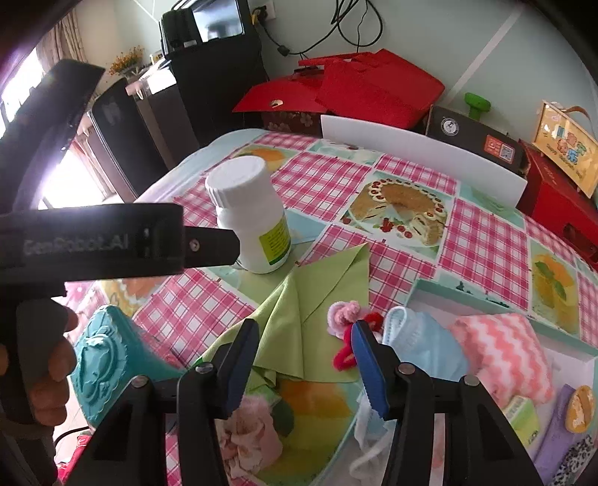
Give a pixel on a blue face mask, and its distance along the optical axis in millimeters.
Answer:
(422, 344), 118 millimeters

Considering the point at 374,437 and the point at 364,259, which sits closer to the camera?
the point at 374,437

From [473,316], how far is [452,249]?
9.0 centimetres

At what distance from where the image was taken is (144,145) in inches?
19.07

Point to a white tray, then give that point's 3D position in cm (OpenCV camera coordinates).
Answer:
[438,306], at (11.2, 3.5, 16.4)

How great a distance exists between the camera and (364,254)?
0.689 feet

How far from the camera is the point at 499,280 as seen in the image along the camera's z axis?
0.566ft

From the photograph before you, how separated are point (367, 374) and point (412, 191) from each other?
247mm

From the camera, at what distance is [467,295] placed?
0.143 m

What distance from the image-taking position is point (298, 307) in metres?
0.184

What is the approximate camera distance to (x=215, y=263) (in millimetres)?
97

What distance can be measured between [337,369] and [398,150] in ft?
1.181

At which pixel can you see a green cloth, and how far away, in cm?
(310, 299), 19.4 cm

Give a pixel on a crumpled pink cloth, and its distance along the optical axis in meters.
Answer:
(250, 430), 0.103 meters

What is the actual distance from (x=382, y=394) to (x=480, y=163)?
0.376 metres

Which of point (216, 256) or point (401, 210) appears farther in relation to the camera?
point (401, 210)

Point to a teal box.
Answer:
(101, 359)

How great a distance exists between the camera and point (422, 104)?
282 millimetres

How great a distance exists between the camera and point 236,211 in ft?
0.518

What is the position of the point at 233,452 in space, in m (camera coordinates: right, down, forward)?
(-0.043, 0.117, 0.102)

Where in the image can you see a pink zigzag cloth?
(505, 348)

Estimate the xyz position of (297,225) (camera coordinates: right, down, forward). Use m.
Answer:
(-0.006, -0.042, 0.253)

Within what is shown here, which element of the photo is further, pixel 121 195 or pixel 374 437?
pixel 121 195
